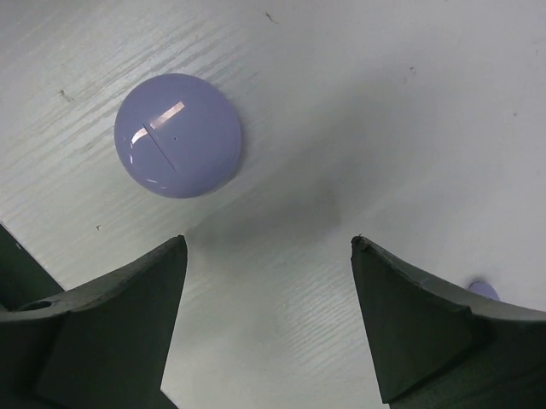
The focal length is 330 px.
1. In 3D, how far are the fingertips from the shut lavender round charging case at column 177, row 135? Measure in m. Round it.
Roughly 0.06m.
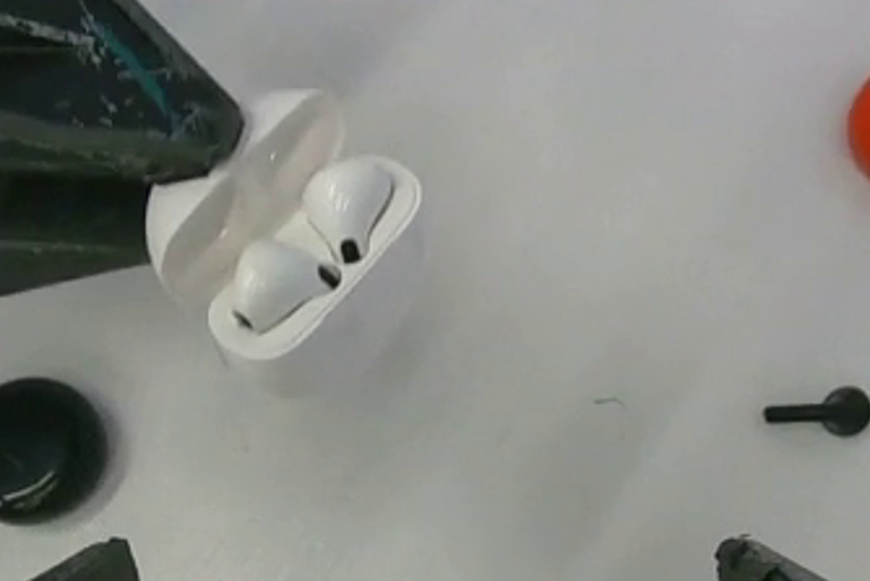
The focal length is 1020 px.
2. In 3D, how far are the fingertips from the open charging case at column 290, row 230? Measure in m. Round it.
Roughly 0.07m.
